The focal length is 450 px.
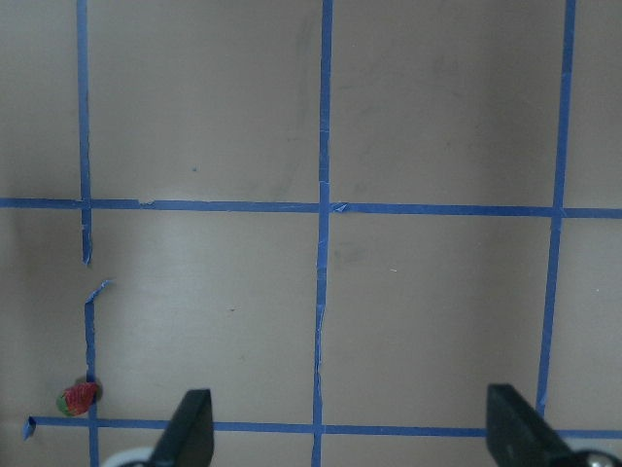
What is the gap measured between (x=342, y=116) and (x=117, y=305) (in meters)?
0.305

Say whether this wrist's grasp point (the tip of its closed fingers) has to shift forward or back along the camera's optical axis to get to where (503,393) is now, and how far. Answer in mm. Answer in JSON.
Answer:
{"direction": "back", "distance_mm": 24}

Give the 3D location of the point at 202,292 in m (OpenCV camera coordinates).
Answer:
(-0.115, 0.060, 0.471)

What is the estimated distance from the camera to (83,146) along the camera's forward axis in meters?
0.453

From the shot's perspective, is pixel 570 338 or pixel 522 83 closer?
pixel 522 83

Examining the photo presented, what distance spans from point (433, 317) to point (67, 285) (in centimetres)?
38.5

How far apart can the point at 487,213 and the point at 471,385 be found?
18.4 centimetres

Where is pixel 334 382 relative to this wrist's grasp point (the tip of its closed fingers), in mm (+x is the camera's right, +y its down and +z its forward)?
(12, 100, 321)

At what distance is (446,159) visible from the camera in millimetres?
450

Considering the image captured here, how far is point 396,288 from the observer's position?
1.533 feet

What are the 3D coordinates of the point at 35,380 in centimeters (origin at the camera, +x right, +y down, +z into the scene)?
(-30.0, 15.8, 48.7)

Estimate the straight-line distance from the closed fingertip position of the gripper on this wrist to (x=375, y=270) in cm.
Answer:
31.0

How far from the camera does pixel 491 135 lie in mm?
446

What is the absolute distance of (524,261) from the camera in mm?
461

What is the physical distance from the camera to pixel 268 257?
1.526 feet

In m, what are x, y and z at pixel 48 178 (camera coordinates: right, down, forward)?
(-0.269, -0.057, 0.458)

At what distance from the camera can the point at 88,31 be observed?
0.439 meters

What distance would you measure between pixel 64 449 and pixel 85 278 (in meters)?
0.197

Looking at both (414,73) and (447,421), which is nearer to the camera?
(414,73)

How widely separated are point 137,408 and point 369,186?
34.4 centimetres

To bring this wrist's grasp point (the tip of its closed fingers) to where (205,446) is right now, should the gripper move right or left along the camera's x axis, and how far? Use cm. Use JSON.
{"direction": "left", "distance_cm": 4.4}

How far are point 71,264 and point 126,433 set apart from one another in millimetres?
194

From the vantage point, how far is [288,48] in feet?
1.438

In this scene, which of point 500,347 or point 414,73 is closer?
point 414,73

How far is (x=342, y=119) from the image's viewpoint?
1.464 ft
